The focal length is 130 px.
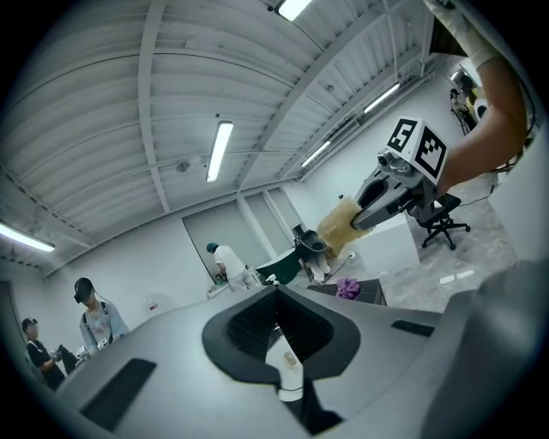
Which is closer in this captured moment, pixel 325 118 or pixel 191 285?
pixel 191 285

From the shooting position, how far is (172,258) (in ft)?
7.63

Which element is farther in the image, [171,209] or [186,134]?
[171,209]

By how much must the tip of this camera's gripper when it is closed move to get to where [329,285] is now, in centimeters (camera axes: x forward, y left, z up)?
(60.9, -33.6, -35.9)

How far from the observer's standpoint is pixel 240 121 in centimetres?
172.9

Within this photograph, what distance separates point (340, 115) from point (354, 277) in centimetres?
372.0

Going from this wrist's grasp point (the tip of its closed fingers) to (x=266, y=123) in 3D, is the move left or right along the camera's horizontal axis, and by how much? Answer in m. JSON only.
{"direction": "left", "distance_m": 0.155}

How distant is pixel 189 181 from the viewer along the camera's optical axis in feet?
7.58

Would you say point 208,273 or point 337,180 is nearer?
point 208,273

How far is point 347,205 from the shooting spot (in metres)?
0.21

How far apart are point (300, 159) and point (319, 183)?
1731 mm

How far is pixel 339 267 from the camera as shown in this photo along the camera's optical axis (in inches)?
90.28

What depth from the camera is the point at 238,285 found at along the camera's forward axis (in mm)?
2225

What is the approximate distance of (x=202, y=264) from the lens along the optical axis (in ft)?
8.62

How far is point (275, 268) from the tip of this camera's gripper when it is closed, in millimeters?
2881

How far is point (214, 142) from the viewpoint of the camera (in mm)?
1505

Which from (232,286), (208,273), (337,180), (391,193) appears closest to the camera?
(391,193)

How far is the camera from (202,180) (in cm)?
254.1

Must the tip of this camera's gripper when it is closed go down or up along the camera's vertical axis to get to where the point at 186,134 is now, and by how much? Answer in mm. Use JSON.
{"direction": "up", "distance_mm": 1234}

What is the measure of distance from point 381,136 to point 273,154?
3.70 metres

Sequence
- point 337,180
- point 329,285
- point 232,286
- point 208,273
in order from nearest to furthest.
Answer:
point 329,285
point 232,286
point 208,273
point 337,180

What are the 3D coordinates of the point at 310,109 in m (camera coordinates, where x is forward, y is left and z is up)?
(2.159, -0.741, 2.298)

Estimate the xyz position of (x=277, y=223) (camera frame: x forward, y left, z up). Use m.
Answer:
(4.253, -0.102, -0.120)

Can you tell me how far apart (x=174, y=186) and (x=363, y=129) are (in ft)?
18.67

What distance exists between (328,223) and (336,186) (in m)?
5.25

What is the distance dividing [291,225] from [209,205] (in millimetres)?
2686

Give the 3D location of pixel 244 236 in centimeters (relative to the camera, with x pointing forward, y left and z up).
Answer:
(352.1, 81.7, -45.8)
